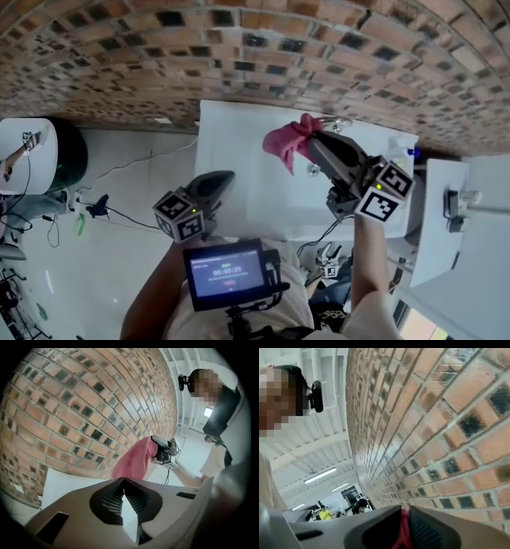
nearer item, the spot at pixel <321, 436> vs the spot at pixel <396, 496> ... The spot at pixel <396, 496>
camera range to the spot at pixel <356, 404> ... 75 cm
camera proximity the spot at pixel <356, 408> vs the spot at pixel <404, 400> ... The spot at pixel <404, 400>
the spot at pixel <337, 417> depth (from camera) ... 207 cm
